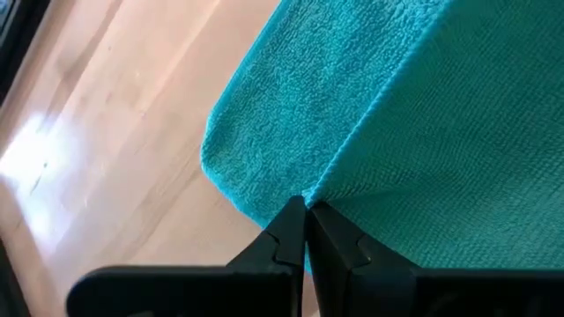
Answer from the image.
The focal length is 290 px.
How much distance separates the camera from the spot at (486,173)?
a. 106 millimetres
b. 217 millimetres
a
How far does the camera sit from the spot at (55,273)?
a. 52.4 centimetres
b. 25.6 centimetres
b
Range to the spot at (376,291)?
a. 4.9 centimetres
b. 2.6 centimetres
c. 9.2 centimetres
a
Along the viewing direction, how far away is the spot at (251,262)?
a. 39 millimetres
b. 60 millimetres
b
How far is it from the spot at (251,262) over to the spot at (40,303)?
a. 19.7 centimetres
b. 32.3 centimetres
b
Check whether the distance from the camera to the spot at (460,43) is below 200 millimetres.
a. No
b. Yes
b
